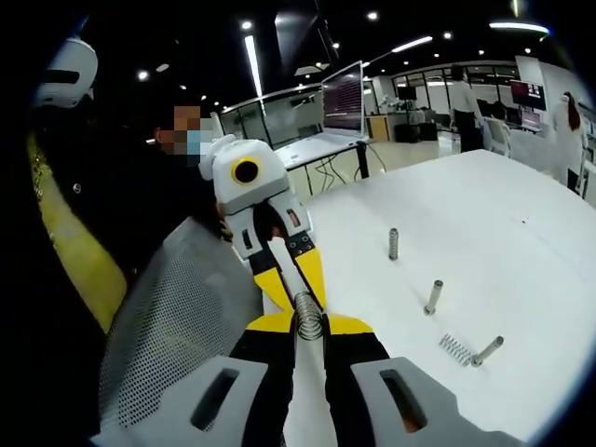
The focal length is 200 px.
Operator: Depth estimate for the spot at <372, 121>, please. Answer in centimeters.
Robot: Roughly 452.8 cm.
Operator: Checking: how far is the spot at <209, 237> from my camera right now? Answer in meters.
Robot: Its depth is about 0.314 m.
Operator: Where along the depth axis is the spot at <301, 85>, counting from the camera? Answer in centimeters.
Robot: The spot at <301, 85> sits about 478.4 cm away.
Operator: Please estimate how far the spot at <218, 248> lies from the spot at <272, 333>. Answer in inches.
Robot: They're about 10.9 in apart.
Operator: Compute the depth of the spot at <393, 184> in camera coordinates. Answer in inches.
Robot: The spot at <393, 184> sits about 21.8 in away.
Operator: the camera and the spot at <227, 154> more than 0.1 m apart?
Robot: yes
